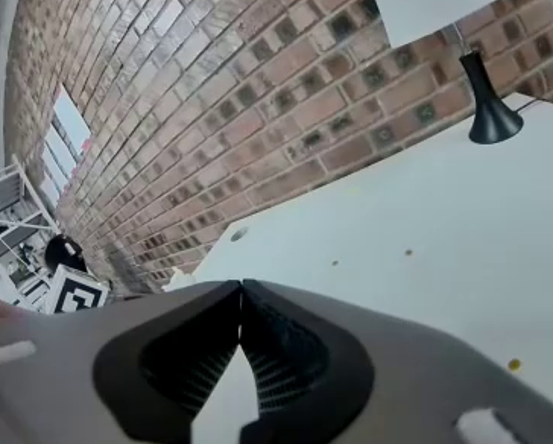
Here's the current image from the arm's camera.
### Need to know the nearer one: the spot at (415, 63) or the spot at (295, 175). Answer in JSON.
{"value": "spot at (415, 63)"}

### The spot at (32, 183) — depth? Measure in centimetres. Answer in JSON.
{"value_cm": 136.9}

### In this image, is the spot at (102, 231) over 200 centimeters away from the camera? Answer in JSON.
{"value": false}

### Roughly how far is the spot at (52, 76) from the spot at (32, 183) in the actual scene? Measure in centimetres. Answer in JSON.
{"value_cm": 141.2}

